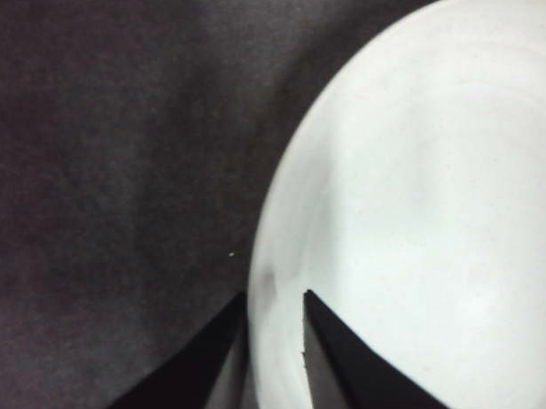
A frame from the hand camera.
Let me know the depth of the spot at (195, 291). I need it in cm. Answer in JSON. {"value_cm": 13.6}
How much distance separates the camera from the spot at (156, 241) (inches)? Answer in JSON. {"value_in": 5.2}
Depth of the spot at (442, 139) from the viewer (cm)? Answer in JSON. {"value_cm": 14.0}
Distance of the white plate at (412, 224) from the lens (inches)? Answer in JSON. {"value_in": 5.5}
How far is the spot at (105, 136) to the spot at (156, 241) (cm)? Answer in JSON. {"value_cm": 3.6}
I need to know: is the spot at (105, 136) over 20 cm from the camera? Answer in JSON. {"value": false}
